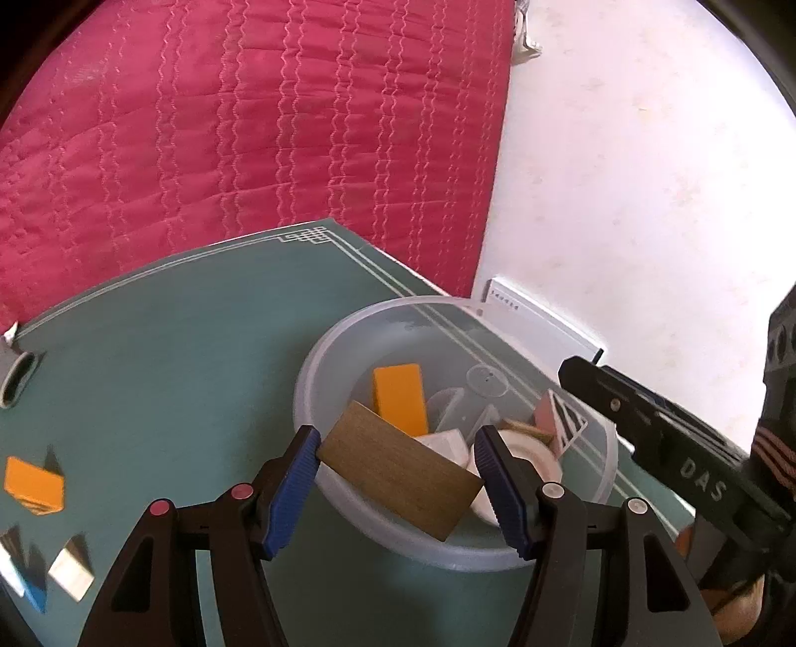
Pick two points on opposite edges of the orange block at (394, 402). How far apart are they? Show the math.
Real size ≈ 3.3 cm
Edges: (374, 405), (424, 398)
Size in the image = √((424 - 374)² + (405 - 398)²) = 50 px
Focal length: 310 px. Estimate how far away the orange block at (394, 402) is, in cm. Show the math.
Distance = focal length × real size / size in the image = 310 × 3.3 / 50 = 20.5 cm
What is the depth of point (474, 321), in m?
0.292
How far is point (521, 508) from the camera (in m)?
0.069
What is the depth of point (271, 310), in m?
0.293
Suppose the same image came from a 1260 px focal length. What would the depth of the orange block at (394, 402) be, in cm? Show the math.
Distance = focal length × real size / size in the image = 1260 × 3.3 / 50 = 83.2 cm
